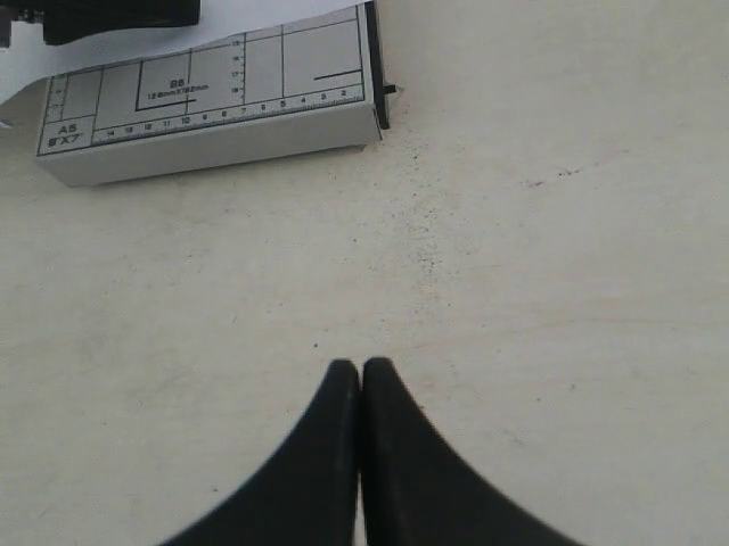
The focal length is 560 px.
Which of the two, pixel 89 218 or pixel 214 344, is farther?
pixel 89 218

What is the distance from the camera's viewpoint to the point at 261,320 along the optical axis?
0.893ft

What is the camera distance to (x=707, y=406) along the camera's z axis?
0.726 feet

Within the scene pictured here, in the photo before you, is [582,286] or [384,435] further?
[582,286]

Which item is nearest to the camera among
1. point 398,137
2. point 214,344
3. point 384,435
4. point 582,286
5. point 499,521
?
point 499,521

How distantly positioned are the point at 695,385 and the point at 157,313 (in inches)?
9.61

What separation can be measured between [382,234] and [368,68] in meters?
0.08

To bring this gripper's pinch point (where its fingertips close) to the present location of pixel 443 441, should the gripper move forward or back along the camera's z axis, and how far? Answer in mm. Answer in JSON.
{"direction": "back", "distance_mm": 35}

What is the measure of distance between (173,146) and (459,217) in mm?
147

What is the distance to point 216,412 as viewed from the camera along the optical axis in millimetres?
259

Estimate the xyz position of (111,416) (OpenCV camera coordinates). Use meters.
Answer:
(-0.120, 0.080, 0.268)

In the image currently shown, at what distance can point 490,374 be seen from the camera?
0.24 m

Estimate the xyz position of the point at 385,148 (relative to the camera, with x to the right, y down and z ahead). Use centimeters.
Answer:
(1.2, -5.3, 29.7)

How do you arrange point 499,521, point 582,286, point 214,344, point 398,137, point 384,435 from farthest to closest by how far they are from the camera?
point 398,137 > point 214,344 > point 582,286 > point 384,435 > point 499,521

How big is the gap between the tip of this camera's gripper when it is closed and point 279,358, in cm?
14.9

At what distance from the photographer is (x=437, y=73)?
1.013ft

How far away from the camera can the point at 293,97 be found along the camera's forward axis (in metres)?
0.27

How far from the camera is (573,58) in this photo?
295 mm

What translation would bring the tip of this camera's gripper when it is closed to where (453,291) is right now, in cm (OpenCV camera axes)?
(4.2, -1.2, 13.9)

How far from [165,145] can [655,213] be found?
235 millimetres

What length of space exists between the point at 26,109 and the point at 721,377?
0.41 metres

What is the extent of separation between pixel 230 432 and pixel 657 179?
8.93 inches

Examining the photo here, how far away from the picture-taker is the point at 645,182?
0.26 metres

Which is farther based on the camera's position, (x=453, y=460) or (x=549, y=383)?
(x=549, y=383)

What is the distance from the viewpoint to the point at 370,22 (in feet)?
0.94

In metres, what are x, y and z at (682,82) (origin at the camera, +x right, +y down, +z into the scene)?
(0.156, -0.082, 0.277)

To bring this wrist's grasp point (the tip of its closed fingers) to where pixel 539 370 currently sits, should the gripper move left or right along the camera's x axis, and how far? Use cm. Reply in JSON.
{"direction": "right", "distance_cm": 7.5}
